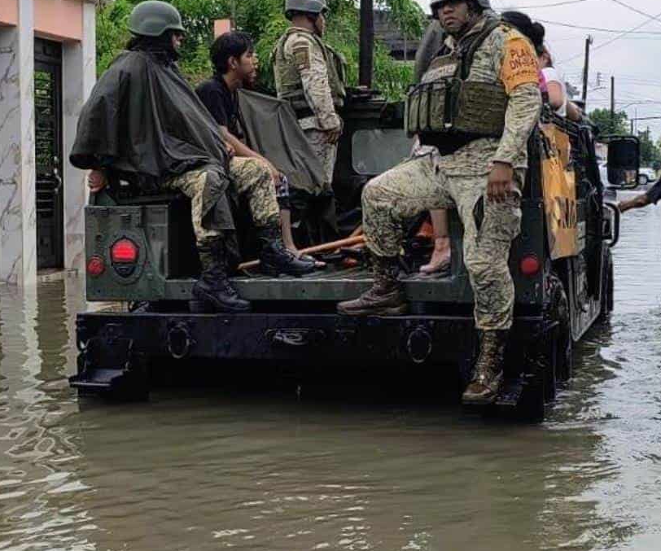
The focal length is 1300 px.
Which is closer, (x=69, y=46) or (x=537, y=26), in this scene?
(x=537, y=26)

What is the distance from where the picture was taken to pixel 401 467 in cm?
585

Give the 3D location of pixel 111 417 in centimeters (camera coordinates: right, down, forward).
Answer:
(-117, 76, 702)

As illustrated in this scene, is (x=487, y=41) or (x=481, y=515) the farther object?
(x=487, y=41)

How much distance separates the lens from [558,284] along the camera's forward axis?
707 cm

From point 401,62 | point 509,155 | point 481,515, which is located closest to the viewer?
point 481,515

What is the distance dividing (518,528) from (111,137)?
3277mm

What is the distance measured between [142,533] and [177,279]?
7.89 feet

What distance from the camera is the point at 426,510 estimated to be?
5095mm

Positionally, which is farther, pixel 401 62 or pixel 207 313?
pixel 401 62

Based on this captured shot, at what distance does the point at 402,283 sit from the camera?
6.66 meters

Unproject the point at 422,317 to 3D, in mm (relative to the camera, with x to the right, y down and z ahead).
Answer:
(461, 209, 6560)

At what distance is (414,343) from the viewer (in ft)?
21.4

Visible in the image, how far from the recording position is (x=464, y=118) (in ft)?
20.9

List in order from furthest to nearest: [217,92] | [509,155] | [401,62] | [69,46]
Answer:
[401,62], [69,46], [217,92], [509,155]

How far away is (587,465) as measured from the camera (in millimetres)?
5883

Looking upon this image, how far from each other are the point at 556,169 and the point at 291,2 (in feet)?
6.93

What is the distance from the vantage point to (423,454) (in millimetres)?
6089

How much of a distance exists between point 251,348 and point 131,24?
198cm

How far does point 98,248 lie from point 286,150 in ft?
5.00

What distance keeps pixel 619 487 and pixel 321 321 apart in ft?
6.07

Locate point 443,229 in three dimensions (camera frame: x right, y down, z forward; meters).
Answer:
(0.60, -0.25, 6.89)

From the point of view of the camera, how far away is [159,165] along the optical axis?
6.98 meters
